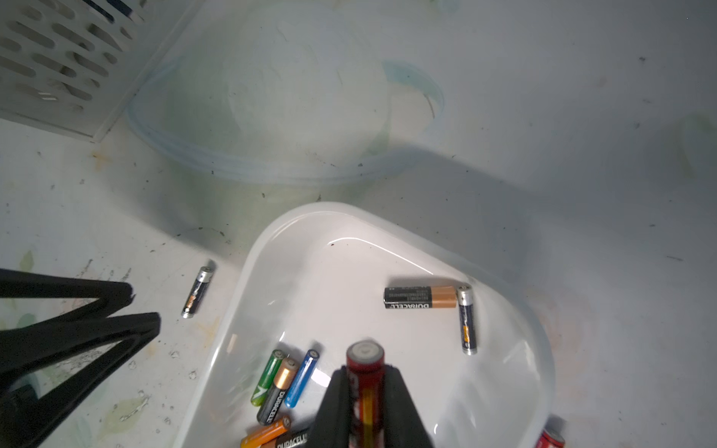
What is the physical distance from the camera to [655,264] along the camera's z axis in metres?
0.16

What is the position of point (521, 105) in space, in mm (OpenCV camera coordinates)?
(113, -77, 180)

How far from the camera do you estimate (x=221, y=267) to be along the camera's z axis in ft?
0.72

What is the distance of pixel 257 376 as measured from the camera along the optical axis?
207 millimetres

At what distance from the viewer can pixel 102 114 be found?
22.1 centimetres

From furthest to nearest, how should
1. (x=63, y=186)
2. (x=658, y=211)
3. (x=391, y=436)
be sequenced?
(x=63, y=186), (x=658, y=211), (x=391, y=436)

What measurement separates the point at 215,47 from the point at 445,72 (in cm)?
19.4

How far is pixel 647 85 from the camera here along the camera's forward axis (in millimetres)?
167

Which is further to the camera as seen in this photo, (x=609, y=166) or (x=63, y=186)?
(x=63, y=186)

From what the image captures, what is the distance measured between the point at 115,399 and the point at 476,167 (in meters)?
0.37

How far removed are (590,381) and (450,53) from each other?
0.23 meters

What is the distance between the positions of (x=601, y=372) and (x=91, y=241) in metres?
0.43

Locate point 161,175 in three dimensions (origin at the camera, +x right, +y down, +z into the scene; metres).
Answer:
(-0.178, -0.041, 0.231)

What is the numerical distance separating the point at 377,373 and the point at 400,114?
0.17m

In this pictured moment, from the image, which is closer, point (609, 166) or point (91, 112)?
point (609, 166)

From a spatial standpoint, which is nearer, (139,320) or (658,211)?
(139,320)

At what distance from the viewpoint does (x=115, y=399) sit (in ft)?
0.78

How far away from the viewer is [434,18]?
0.19 meters

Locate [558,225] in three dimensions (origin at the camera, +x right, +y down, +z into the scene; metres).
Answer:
(0.136, 0.001, 0.174)

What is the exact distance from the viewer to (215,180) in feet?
0.73

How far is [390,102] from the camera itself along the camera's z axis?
19.5 centimetres

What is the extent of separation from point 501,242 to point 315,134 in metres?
0.16

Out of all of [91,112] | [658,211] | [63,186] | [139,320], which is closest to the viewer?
[139,320]
